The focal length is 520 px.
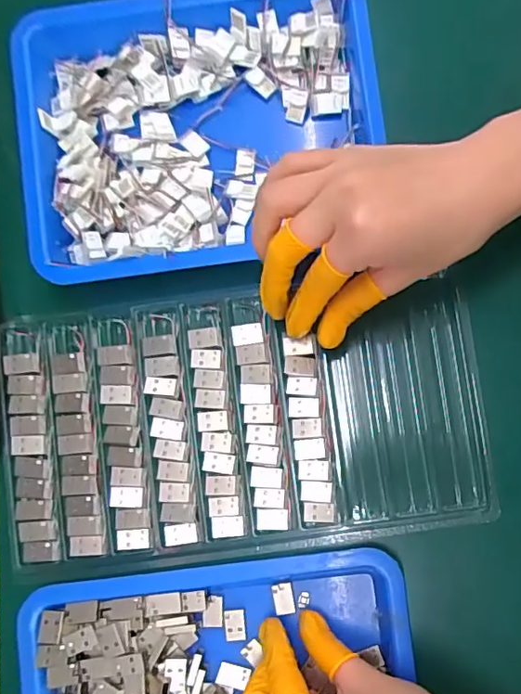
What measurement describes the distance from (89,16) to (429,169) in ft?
0.81

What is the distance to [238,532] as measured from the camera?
0.996 feet

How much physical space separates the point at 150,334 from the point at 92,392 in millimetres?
51

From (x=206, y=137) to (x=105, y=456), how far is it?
0.21 metres

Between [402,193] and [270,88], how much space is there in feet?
0.53

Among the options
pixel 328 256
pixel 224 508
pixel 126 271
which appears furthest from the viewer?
pixel 126 271

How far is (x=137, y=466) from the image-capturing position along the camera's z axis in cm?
32.5

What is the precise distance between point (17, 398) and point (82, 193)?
0.13 meters

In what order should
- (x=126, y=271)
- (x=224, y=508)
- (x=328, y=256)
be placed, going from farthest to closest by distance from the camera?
(x=126, y=271) > (x=224, y=508) > (x=328, y=256)

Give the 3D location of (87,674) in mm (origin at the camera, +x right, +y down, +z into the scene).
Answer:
(-98, 184, 280)

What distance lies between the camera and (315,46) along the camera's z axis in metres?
0.38

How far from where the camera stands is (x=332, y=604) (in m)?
0.28

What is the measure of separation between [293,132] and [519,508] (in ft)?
0.91

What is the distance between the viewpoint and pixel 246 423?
1.054ft

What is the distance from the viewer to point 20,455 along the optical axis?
0.34 metres

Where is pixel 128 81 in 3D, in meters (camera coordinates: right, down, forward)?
(-0.077, -0.158, 0.399)

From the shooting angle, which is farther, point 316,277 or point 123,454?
point 123,454

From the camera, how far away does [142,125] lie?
1.290ft

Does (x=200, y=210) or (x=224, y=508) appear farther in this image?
(x=200, y=210)

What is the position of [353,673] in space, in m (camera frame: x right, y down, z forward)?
(0.044, 0.163, 0.229)

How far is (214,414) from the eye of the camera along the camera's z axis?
0.33 metres

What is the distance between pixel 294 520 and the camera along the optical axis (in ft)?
0.99
